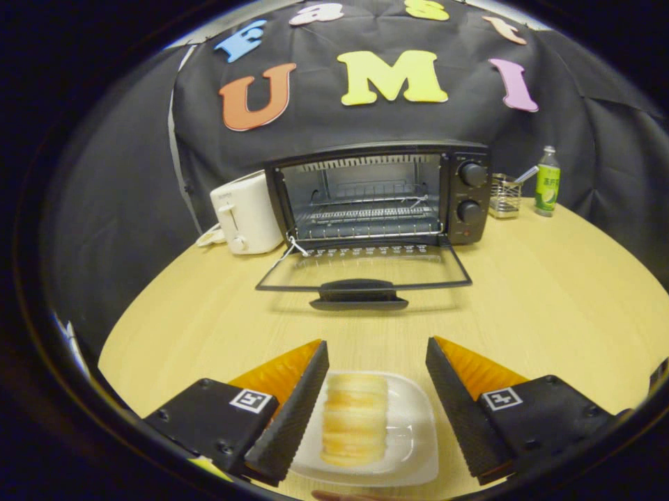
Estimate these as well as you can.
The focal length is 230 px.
Need depth of the green-labelled bottle at pixel <547, 182> from the camera. [mm] Roughly 329 mm
Along the viewing direction, how far away is the white pop-up toaster at pixel <245, 212>? [mm] Roughly 391 mm
Which has more distance from the camera: pixel <332, 191> or the light wooden table at pixel <554, 299>? Pixel <332, 191>
Find the depth of the black toaster oven at pixel <380, 195>. [mm] Roughly 500 mm
Find the distance between the white pop-up toaster at pixel <245, 212> and the green-labelled bottle at pixel <547, 182>. [mm] Roughly 650 mm
Which has more distance from the camera: pixel <552, 305> or pixel <262, 377>? Pixel <552, 305>
Measure the black toaster oven at pixel <380, 195> to the light wooden table at pixel <554, 299>, straight line. [mm] Roughly 422 mm
What's the z-distance of pixel <441, 243> from the camera? [mm] Roughly 325 mm
